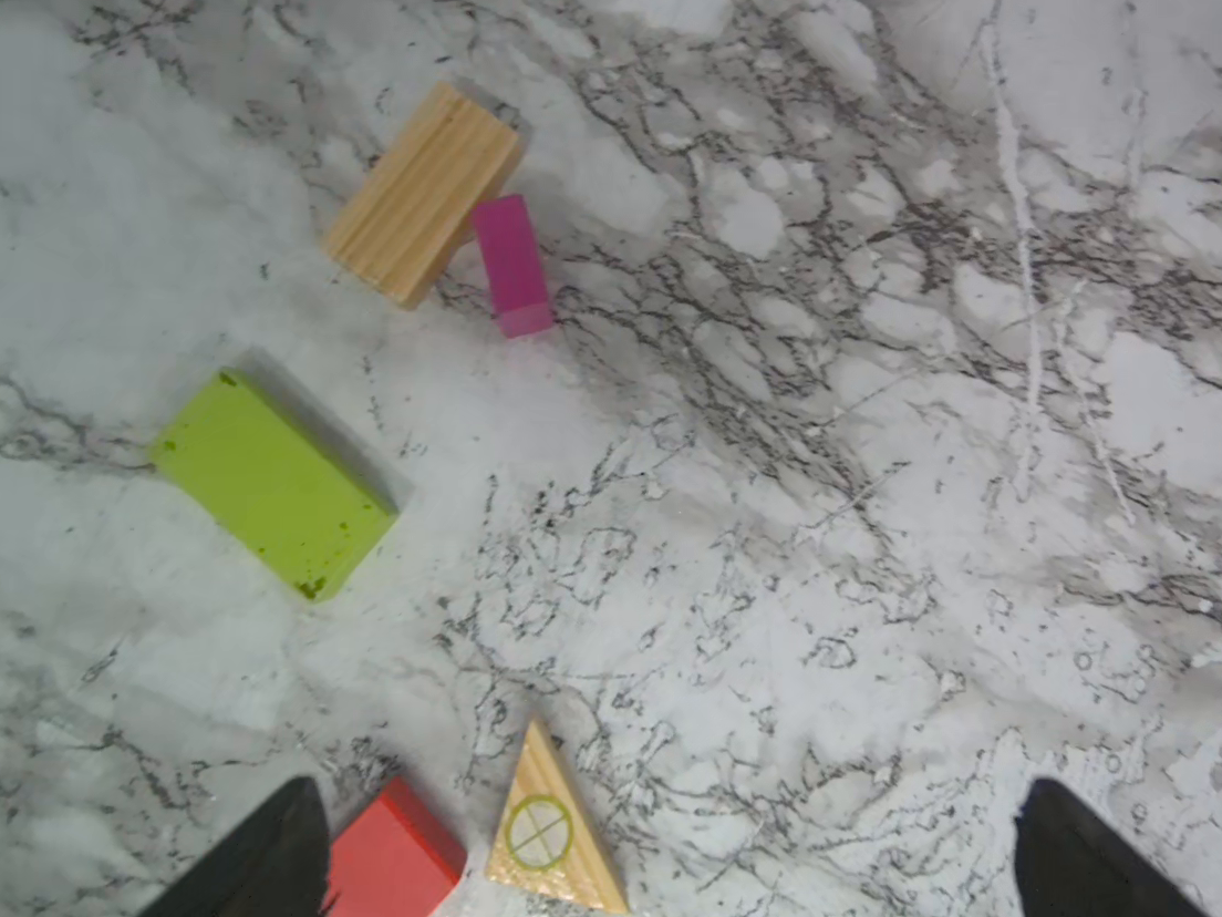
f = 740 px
Which way should the camera pan to bring the lime-green slab at (272, 483) to the centre of the view, right or left? -> Left
Two claims: the lime-green slab at (272, 483) is to the left of the pink block at (510, 265), or the lime-green slab at (272, 483) is to the right of the pink block at (510, 265), from the camera's view. Which direction appears in the true claim: left or right? -> Left
